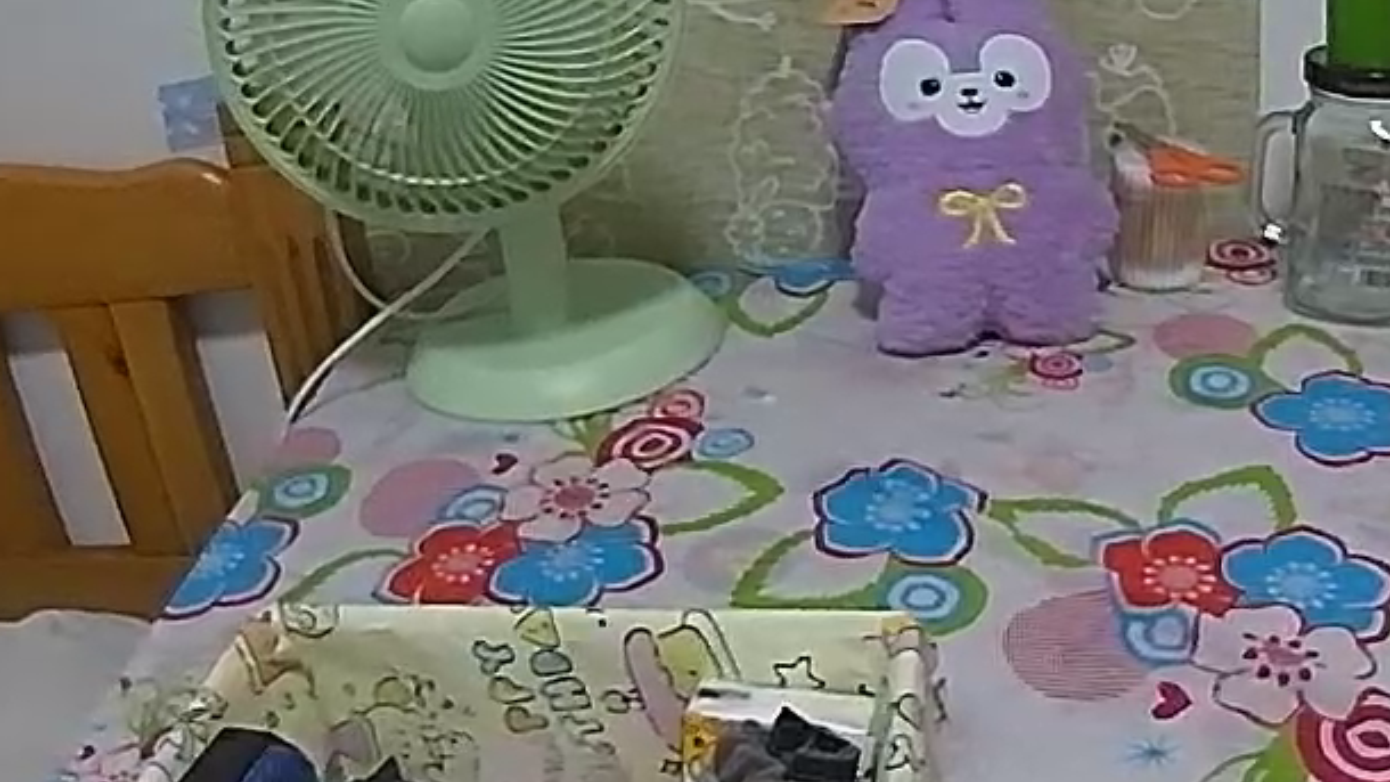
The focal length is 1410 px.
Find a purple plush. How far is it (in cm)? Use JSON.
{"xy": [990, 215], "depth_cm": 71.0}
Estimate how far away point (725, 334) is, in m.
0.769
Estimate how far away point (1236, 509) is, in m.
0.578
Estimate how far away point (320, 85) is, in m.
0.572
